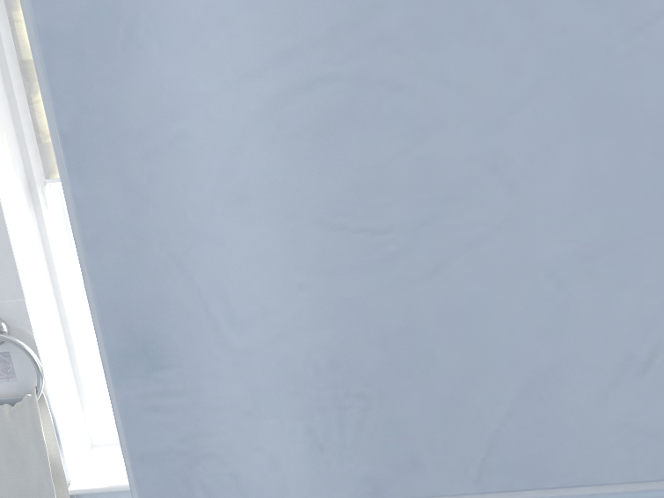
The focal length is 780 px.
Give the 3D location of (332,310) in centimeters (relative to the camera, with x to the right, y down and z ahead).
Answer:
(0, 2, 22)

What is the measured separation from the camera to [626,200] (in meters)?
0.21

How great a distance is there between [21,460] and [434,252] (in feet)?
8.49

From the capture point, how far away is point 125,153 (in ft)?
0.68

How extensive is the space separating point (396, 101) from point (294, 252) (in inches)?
1.9

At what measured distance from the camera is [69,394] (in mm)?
2650

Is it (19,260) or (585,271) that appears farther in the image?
(19,260)

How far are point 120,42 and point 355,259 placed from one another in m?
0.08

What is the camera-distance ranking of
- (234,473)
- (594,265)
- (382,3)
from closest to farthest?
(382,3), (594,265), (234,473)

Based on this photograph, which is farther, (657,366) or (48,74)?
(657,366)

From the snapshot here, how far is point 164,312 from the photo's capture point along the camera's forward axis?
0.22 meters

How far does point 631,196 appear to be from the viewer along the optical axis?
8.2 inches

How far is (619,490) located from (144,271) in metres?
0.16

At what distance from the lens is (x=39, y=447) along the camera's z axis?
2.47 metres

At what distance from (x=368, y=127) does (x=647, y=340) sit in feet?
0.33

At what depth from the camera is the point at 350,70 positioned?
0.20 m

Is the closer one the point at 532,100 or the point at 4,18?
the point at 532,100

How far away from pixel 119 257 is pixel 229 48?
0.22 ft

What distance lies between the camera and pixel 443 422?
232 mm

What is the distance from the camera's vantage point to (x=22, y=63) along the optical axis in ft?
7.60

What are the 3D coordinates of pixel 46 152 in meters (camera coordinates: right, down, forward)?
(-0.90, -0.30, 2.41)

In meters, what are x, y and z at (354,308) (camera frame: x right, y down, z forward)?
(0.01, 0.02, 0.22)

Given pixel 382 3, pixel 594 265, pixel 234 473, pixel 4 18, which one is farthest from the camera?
pixel 4 18
